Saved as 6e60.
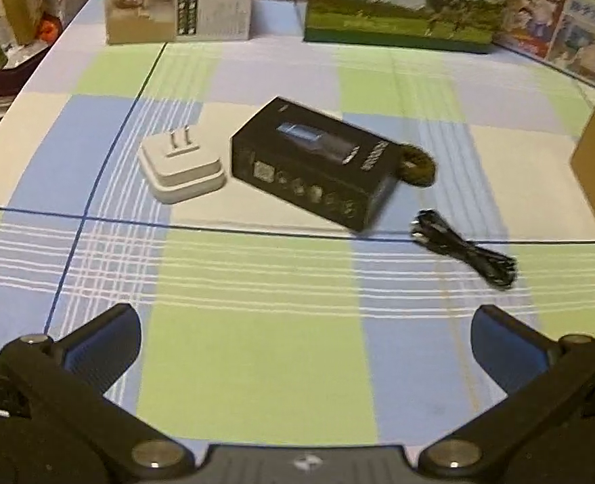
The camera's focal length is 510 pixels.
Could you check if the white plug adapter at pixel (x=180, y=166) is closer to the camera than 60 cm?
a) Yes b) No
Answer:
a
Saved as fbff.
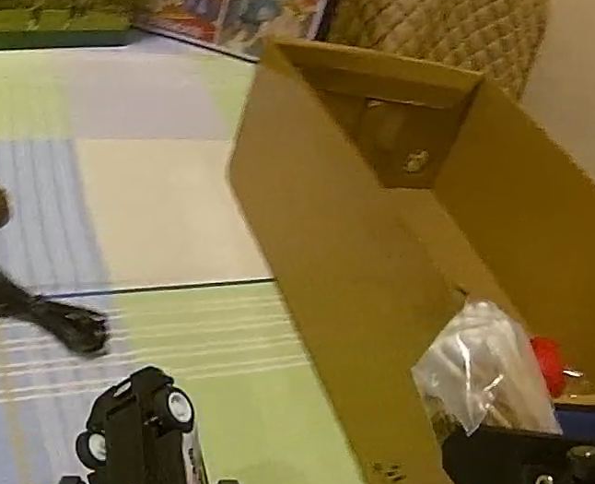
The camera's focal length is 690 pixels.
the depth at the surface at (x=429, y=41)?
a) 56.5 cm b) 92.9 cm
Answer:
b
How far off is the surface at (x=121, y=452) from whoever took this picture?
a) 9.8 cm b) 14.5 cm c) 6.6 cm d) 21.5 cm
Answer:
b
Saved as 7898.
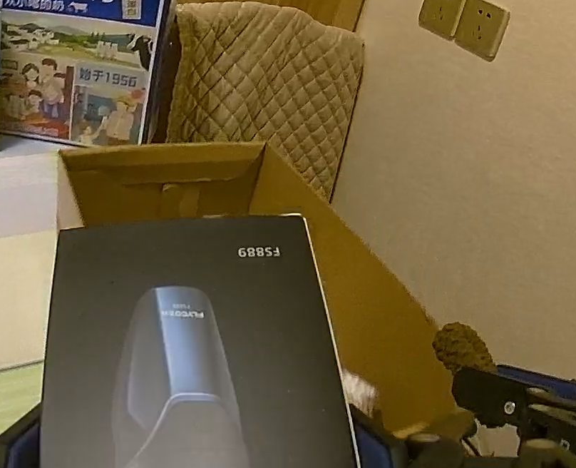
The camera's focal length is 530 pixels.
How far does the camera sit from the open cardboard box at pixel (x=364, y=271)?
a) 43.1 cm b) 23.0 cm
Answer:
a
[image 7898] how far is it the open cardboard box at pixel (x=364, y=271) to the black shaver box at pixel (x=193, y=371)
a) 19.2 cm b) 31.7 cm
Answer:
b
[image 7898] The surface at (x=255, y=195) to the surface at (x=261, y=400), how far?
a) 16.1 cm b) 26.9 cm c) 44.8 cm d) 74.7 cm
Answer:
c
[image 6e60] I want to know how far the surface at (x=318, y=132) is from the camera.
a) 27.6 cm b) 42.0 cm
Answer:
b
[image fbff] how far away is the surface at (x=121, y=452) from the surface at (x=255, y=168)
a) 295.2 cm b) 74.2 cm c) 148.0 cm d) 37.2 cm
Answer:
d
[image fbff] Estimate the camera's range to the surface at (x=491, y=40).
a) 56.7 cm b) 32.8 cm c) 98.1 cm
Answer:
c
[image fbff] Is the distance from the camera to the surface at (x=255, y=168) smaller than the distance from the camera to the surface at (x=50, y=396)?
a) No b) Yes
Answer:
a
